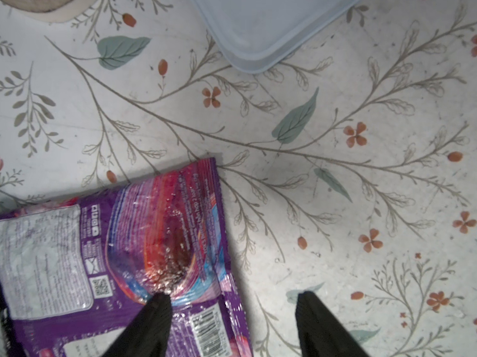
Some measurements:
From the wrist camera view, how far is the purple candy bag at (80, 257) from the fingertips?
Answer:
Roughly 9.1 centimeters
